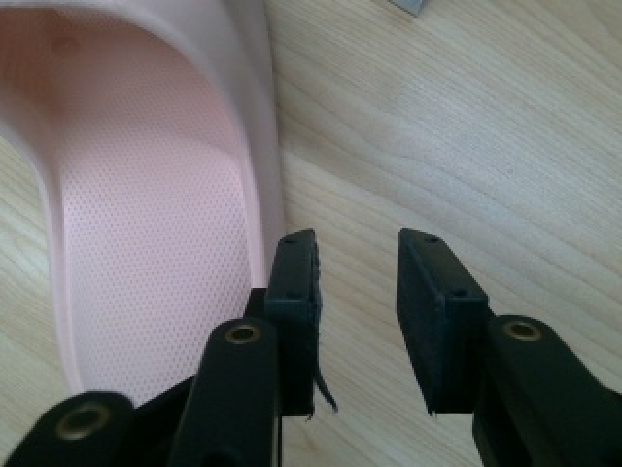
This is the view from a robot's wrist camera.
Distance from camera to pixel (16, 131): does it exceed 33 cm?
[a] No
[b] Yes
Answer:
[a]
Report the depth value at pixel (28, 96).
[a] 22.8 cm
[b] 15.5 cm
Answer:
[b]
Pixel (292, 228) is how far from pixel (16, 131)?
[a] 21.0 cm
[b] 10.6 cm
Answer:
[b]
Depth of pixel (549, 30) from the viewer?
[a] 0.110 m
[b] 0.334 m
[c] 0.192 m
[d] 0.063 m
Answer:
[c]
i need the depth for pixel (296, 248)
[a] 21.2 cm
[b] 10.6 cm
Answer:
[b]
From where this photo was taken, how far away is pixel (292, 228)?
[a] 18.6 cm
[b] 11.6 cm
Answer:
[a]
